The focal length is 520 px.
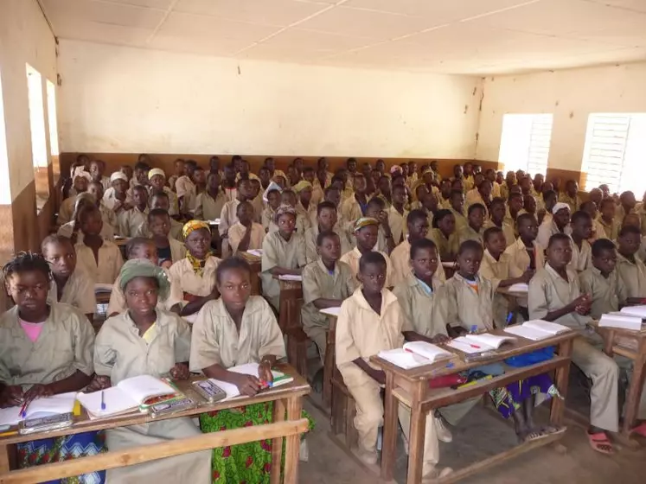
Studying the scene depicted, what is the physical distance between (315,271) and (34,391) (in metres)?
2.16

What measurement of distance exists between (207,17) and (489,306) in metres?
4.50

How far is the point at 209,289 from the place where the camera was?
3.94 metres

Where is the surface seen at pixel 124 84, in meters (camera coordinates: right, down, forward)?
(-3.40, -2.71, 8.89)

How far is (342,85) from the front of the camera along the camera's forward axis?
10.7m

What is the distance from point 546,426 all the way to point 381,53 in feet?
20.9

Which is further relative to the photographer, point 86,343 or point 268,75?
point 268,75

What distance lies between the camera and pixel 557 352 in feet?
10.9

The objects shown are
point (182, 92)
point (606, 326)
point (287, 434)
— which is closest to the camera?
point (287, 434)

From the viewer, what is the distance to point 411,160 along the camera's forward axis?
38.6ft

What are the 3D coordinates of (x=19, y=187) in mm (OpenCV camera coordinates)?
(-2336, -416, 3980)

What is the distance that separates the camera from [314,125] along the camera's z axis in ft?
34.9

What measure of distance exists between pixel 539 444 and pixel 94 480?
251 cm

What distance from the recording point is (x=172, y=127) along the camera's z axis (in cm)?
940

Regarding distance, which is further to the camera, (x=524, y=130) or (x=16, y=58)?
(x=524, y=130)

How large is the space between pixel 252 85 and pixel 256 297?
25.8 ft

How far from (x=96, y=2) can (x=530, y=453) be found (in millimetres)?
5747

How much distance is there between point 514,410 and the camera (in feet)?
10.6

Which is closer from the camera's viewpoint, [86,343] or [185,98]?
[86,343]

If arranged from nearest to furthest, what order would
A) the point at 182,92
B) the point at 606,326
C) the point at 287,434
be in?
the point at 287,434 < the point at 606,326 < the point at 182,92

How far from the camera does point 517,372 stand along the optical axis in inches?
116

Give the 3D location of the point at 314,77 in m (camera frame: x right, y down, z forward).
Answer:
(-0.17, -3.30, 10.36)

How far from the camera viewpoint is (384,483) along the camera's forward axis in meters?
2.88
